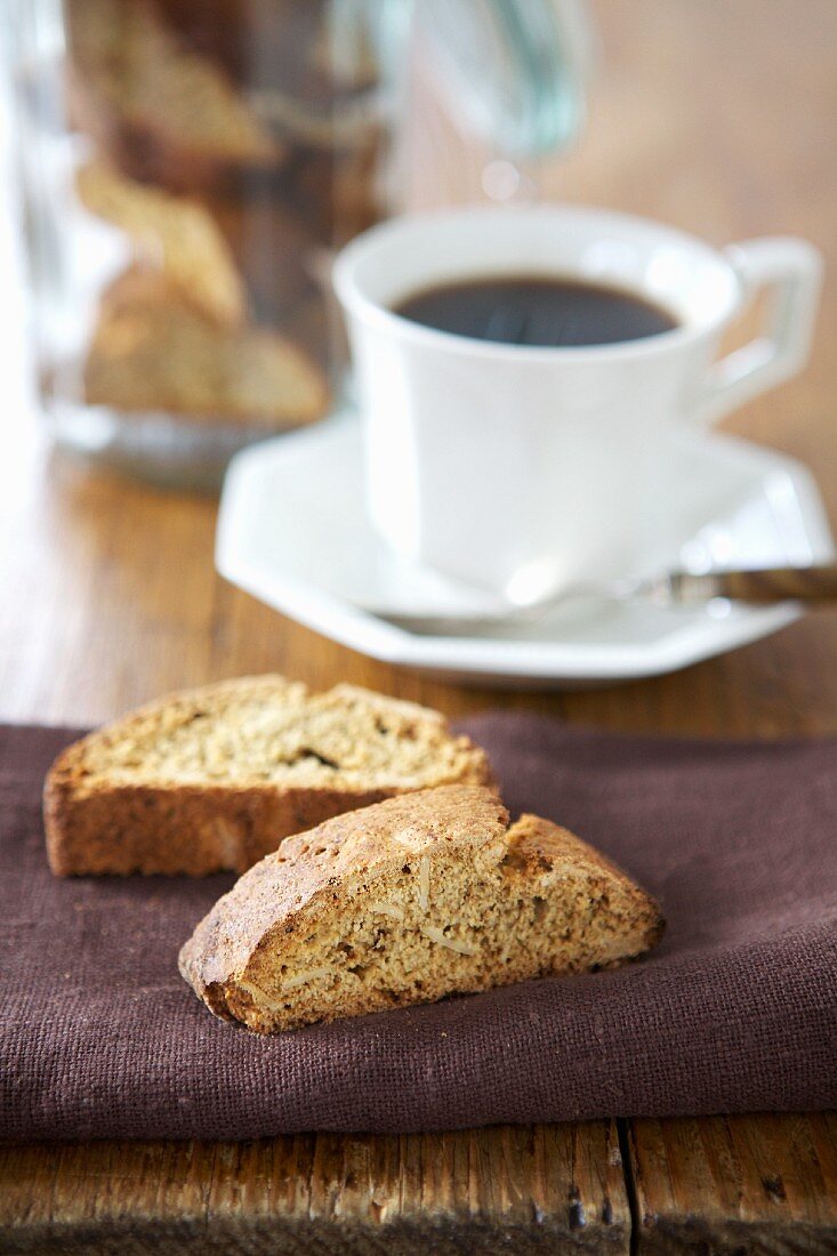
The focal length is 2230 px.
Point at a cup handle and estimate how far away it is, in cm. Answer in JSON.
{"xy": [781, 327], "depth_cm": 50.5}
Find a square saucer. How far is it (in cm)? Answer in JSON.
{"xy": [573, 644], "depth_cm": 47.7}
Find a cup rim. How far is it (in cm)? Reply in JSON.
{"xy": [516, 351], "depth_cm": 44.8}
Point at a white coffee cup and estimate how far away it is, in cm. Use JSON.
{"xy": [549, 413], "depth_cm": 45.5}
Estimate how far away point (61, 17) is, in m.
0.493
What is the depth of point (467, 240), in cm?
49.9
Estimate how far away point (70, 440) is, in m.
0.550
